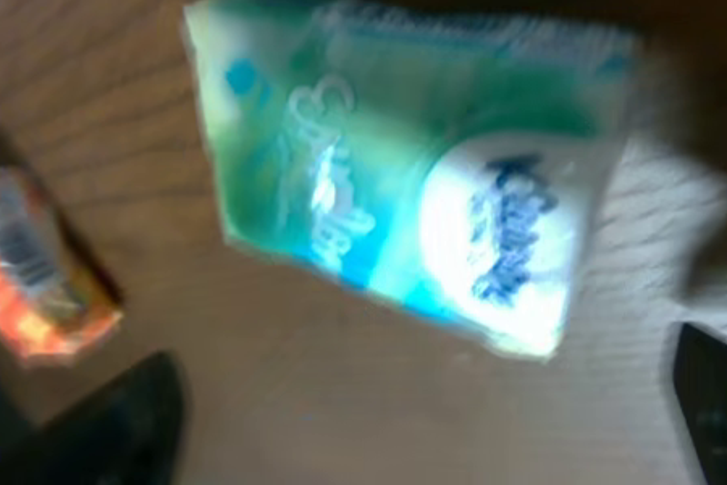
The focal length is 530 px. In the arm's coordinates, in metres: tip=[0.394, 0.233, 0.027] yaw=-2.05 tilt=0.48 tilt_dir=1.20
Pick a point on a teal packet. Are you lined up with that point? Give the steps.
Teal packet: pixel (412, 131)
Where the gripper would land: (483, 275)
Gap right in the picture: about -0.001 m
Gap up in the picture: about 0.047 m
Picture right, in the arm's axes = (cos(yaw), sin(yaw)) = (cos(-2.05), sin(-2.05)) = (-0.461, -0.887)
Picture up, in the arm's axes = (-sin(yaw), cos(yaw)) = (0.887, -0.461)
Move = gap right * picture right + gap up * picture up = -0.001 * (-0.461, -0.887) + 0.047 * (0.887, -0.461) = (0.042, -0.021) m
New position = tip + move = (0.394, 0.233) + (0.042, -0.021) = (0.436, 0.212) m
Distance to move = sqrt(0.042^2 + (-0.021)^2) = 0.047 m
Lined up (within 0.02 m)? 0.047 >= 0.02, so no
